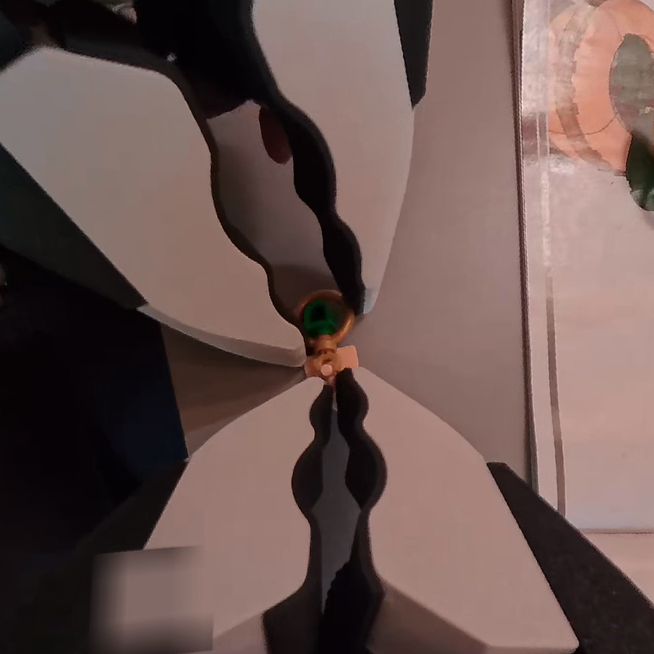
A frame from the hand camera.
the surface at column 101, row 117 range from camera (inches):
3.3
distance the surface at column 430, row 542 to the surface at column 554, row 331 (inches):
4.0
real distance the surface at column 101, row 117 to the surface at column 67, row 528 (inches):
8.0
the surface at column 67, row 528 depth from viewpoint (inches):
8.6
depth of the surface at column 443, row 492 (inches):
3.3
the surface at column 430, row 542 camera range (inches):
2.8
